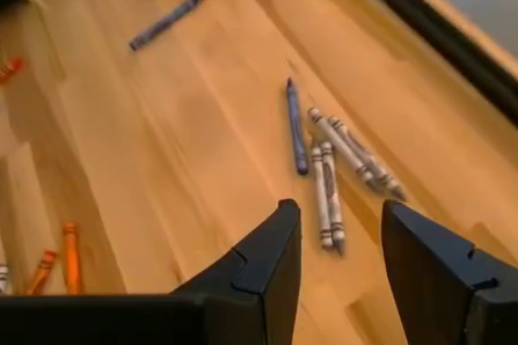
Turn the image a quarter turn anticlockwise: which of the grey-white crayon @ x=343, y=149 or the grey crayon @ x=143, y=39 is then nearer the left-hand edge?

The grey crayon

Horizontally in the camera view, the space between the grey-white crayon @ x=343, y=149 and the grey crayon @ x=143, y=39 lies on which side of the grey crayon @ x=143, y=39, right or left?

Right

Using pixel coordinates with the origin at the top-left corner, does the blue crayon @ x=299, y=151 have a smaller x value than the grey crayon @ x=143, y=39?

No

